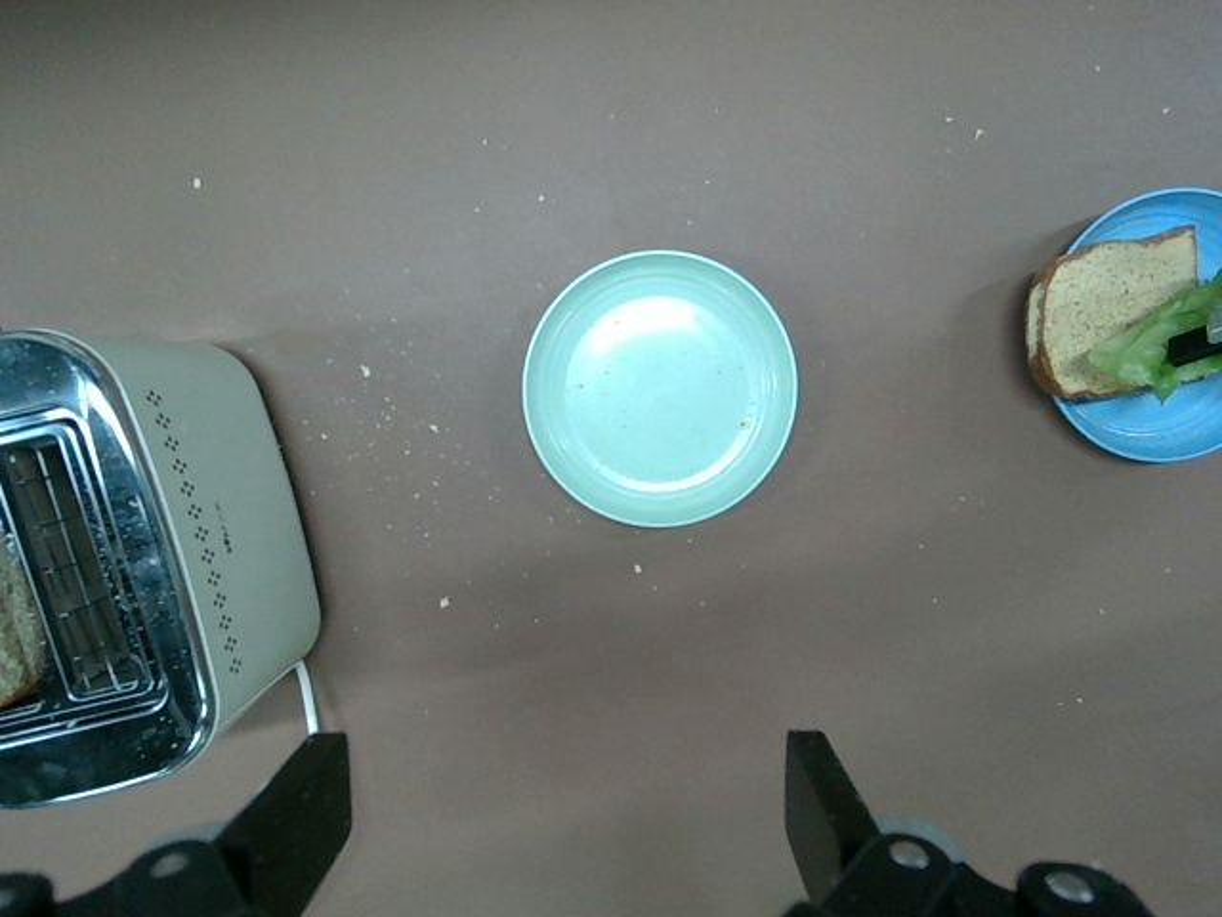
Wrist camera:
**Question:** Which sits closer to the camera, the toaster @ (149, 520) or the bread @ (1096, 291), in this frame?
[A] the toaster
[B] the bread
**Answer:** [A] the toaster

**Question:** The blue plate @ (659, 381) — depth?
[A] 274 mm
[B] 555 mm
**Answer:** [B] 555 mm

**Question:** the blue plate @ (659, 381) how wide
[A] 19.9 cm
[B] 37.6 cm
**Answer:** [A] 19.9 cm

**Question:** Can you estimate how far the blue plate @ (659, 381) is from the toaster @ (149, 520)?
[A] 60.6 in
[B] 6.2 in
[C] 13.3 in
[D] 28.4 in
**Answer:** [C] 13.3 in

